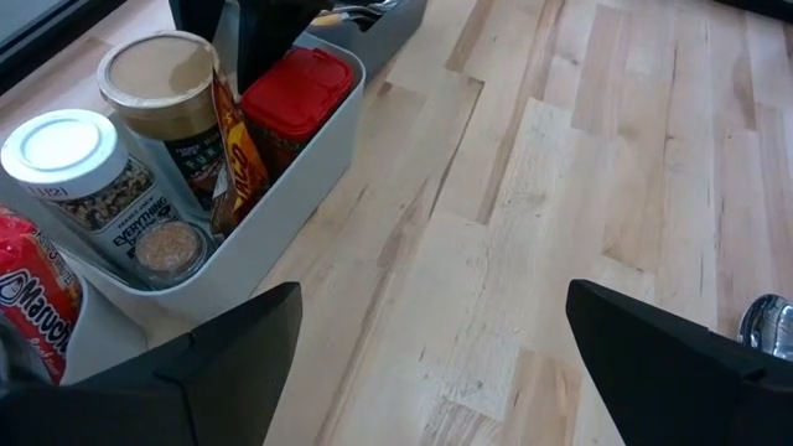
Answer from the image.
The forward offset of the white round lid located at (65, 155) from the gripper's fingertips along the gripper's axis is three inches.
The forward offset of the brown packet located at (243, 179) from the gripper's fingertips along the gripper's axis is five inches.
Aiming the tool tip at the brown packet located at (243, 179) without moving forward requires four inches to the left and zero inches up.
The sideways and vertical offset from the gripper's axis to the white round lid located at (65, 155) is six inches to the left and one inch up.
